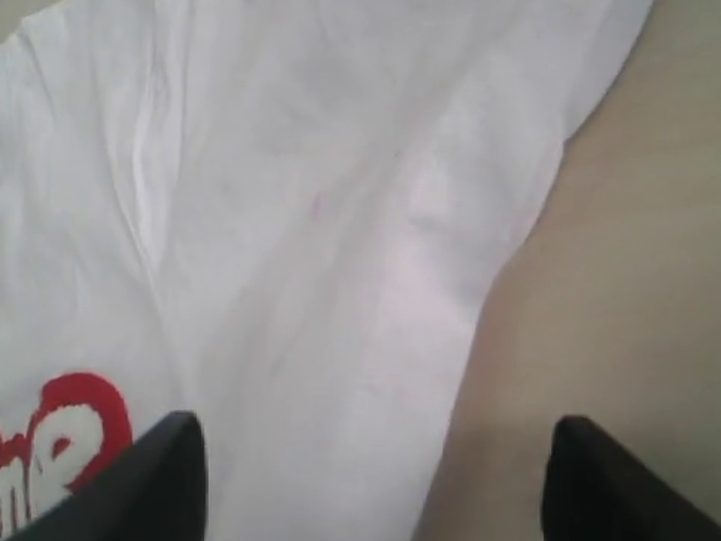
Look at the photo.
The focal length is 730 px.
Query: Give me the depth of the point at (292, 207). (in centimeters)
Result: 20.2cm
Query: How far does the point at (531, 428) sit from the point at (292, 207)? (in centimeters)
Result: 9.3cm
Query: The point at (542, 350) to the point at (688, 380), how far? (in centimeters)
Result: 2.9cm
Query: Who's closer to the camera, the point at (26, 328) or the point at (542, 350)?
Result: the point at (542, 350)
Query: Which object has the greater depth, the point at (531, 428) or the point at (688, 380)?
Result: the point at (531, 428)
